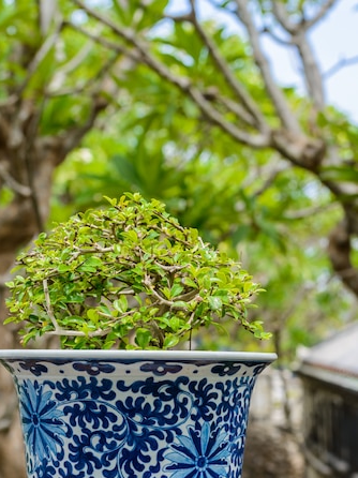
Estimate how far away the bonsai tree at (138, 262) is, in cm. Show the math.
Edges: (7, 285), (258, 285)
True size ≈ 22.3 cm
Size in the image = 258 − 7 = 251 px
Focal length ≈ 1500 px
Distance = focal length × true size / size in the image = 1500 × 22.3 / 251 = 133.3 cm
